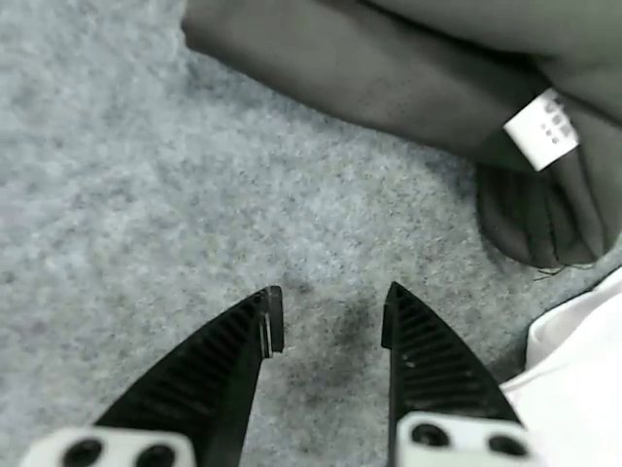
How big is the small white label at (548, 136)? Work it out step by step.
Actual size ≈ 1.4 cm
Edges: (526, 106), (563, 155)
Size in pixels = √((563 - 526)² + (155 - 106)²) = 61 px
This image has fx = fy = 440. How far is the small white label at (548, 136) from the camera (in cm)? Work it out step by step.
Distance from the camera = focal length × actual size / size in pixels = 440 × 1.4 / 61 = 10.1 cm
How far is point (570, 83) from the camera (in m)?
0.10
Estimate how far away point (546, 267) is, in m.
0.13
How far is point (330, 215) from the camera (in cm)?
12.7
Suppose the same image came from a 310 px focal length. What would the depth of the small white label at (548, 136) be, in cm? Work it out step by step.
Distance from the camera = focal length × actual size / size in pixels = 310 × 1.4 / 61 = 7.1 cm
